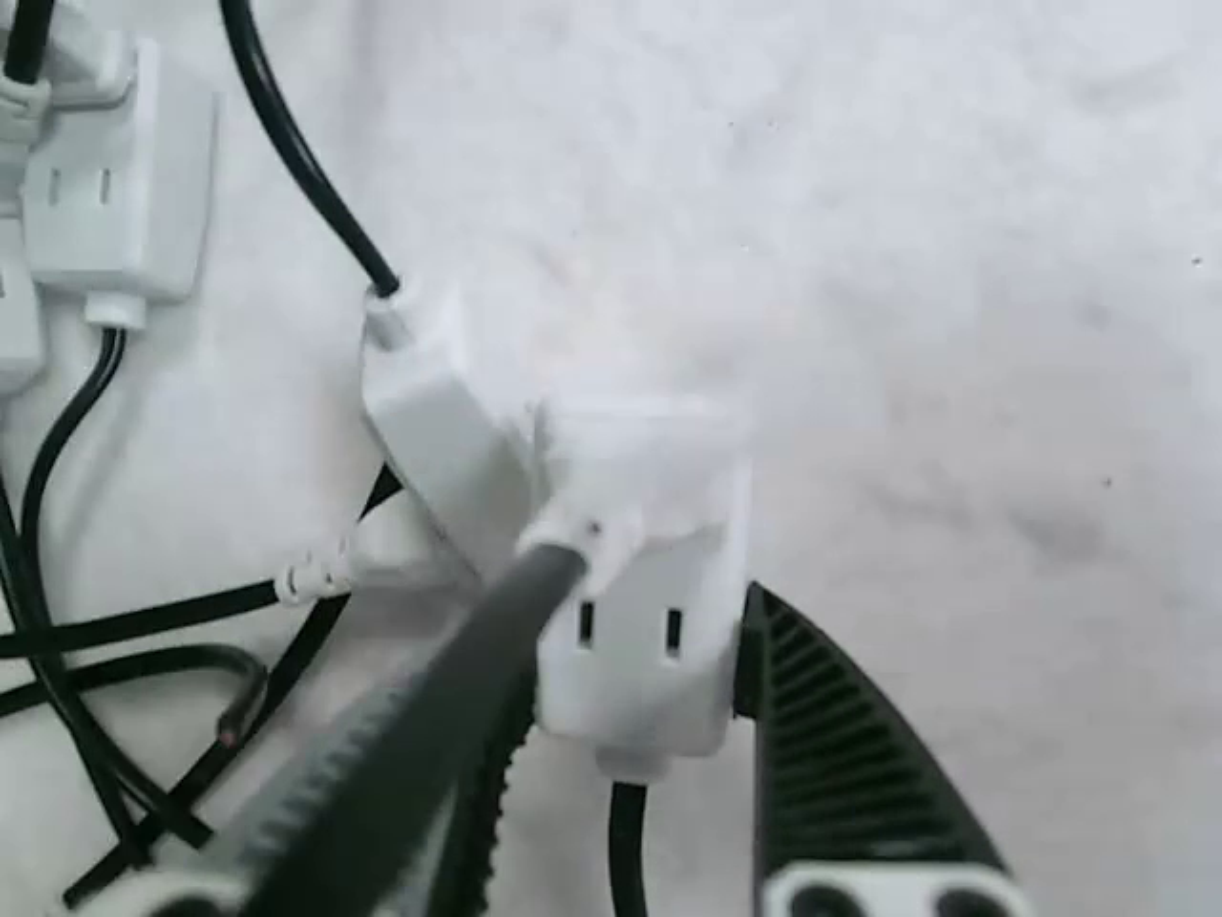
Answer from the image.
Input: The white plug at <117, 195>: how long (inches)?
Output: 2 in
